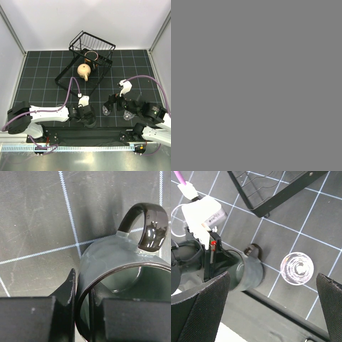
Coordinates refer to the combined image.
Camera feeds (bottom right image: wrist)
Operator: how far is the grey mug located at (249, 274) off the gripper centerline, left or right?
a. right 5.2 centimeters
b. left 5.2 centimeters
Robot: b.
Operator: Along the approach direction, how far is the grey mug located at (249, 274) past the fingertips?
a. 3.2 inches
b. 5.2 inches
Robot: a.
